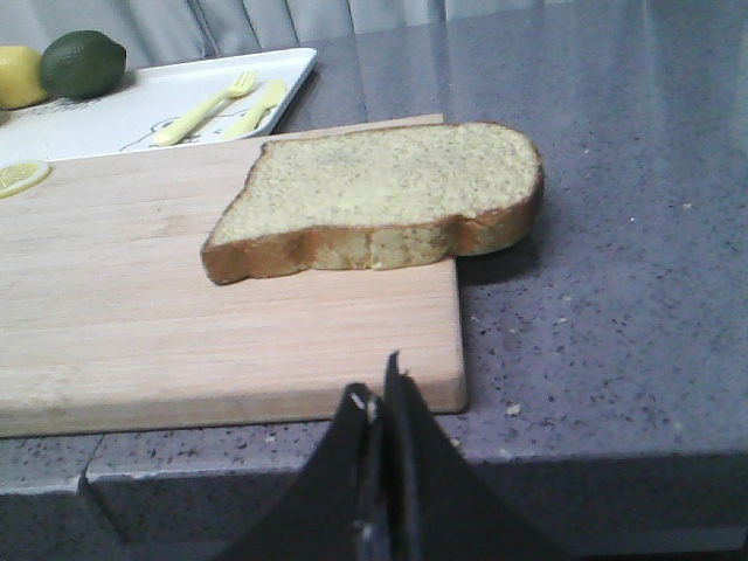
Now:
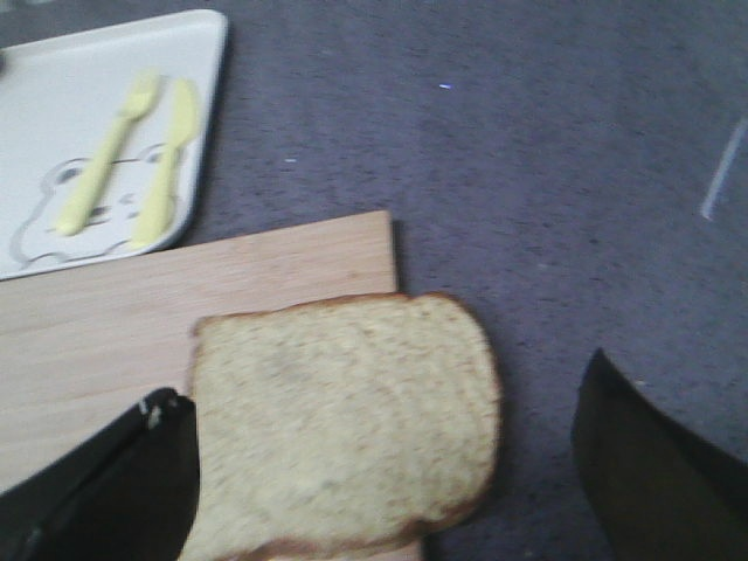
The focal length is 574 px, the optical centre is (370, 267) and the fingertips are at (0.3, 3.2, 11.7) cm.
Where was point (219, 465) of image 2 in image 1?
[273, 198]
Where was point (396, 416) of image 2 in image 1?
[440, 172]
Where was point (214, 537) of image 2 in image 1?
[261, 226]
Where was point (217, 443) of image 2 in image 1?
[275, 189]
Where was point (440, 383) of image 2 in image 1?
[482, 159]
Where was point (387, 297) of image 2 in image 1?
[437, 125]
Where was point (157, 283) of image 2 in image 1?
[235, 149]
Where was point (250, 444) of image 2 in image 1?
[303, 189]
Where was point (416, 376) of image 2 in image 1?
[460, 156]
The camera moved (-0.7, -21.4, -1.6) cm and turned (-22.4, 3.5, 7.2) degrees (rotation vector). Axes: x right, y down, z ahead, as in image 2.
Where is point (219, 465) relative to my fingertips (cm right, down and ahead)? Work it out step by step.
Same point in image 1: (273, 198)
Lens distortion: small
Without the rotation = (273, 198) rotated by (22.4, -3.5, -7.2) degrees = (196, -39)
Disparity in y = -39 - 465 = -504 px
Pixels from centre = -39 - 267 = -306 px
Depth = (focal length * move down - pixels from centre * move ahead) / disparity = (574 * (-21.4) - (-306) * (-1.6)) / (-504) = (-12283.6 - 489.6) / (-504) = -12773.2 / (-504) = 25.3 cm
Right of the camera = (x - centre x) * depth / focal length = (219 - 370) * 25.3 / 574 = -6.7 cm
Down from the camera = (y - centre y) * depth / focal length = (465 - 267) * 25.3 / 574 = 8.7 cm
From the fingertips = (right, down, depth) - fingertips = (-6.7, 8.7, 25.3) - (0.3, 3.2, 11.7) = (-7.0, 5.5, 13.6) cm
Would the fingertips close on that exact spot? no
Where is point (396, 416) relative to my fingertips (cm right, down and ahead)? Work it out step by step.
Same point in image 1: (440, 172)
Lens distortion: small
Without the rotation = (440, 172) rotated by (22.4, -3.5, -7.2) degrees = (383, -95)
Disparity in y = -95 - 416 = -511 px
Pixels from centre = -95 - 267 = -362 px
Depth = (focal length * move down - pixels from centre * move ahead) / disparity = (574 * (-21.4) - (-362) * (-1.6)) / (-511) = (-12283.6 - 579.2) / (-511) = -12862.8 / (-511) = 25.2 cm
Right of the camera = (x - centre x) * depth / focal length = (396 - 370) * 25.2 / 574 = 1.1 cm
Down from the camera = (y - centre y) * depth / focal length = (416 - 267) * 25.2 / 574 = 6.5 cm
From the fingertips = (right, down, depth) - fingertips = (1.1, 6.5, 25.2) - (0.3, 3.2, 11.7) = (0.8, 3.3, 13.5) cm
Would the fingertips close on that exact spot? no
